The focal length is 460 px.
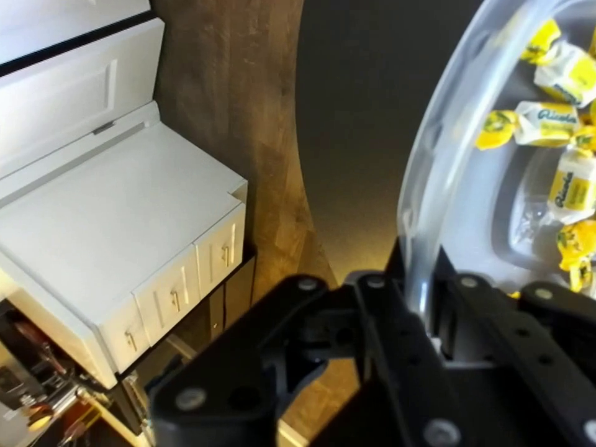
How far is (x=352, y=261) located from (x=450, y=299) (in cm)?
48.3

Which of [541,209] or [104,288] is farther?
[104,288]

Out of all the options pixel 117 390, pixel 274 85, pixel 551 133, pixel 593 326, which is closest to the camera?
pixel 593 326

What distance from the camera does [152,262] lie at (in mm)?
1556

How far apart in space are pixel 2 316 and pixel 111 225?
2.078ft

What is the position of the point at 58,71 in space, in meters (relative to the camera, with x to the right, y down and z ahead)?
(-0.653, -0.417, 1.307)

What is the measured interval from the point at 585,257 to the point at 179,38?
1616 mm

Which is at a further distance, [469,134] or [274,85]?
[274,85]

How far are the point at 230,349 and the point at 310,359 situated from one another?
3.0 cm

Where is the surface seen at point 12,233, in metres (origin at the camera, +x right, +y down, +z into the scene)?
(-0.888, 0.030, 1.499)

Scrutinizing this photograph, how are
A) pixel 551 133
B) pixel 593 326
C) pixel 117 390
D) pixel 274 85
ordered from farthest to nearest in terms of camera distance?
pixel 117 390
pixel 274 85
pixel 551 133
pixel 593 326

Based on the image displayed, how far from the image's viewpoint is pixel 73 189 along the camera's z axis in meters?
1.61

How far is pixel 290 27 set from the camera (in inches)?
50.41

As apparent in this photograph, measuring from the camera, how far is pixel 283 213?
1.83 meters

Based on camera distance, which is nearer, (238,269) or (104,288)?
(104,288)

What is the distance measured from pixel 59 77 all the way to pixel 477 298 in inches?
57.81

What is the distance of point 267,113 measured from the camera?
60.71 inches

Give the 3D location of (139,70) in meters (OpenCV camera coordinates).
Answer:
(-0.527, -0.515, 1.579)

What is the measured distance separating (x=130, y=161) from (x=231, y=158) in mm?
365

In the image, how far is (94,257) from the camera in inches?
59.76

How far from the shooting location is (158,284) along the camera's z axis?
1.58 metres

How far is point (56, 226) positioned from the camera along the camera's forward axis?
1.54 m

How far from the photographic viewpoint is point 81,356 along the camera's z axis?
5.182ft
